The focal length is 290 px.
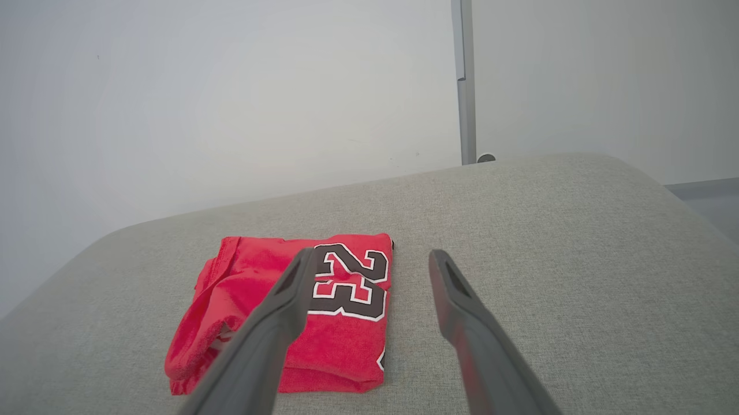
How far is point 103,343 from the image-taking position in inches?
13.11

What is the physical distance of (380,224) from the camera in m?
0.384

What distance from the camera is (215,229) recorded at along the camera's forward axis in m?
0.494

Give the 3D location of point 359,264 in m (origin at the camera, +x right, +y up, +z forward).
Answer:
(-0.008, -0.056, 0.275)

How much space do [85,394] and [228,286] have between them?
0.687 feet

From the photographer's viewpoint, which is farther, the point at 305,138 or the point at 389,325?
the point at 305,138

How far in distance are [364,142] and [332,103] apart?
116 millimetres

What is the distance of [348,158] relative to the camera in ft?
2.357

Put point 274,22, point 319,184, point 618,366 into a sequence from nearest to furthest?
point 618,366 < point 274,22 < point 319,184

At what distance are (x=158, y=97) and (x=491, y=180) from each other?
753 millimetres

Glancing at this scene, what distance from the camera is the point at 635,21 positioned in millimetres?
552

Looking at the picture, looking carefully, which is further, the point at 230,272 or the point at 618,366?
the point at 230,272

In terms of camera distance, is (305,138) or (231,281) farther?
(305,138)

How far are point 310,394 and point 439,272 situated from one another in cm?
20.8

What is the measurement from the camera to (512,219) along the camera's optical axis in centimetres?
33.9

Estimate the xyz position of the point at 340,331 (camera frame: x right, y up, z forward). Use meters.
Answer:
(-0.022, -0.100, 0.229)

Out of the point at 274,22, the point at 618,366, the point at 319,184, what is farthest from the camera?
the point at 319,184

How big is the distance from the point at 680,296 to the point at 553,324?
0.111 metres

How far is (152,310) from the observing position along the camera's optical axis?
1.164 feet

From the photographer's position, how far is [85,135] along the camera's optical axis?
2.394 feet

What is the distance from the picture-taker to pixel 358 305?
0.240m

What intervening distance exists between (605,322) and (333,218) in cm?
32.5

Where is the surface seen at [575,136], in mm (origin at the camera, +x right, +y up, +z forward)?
(525, 177, 705)
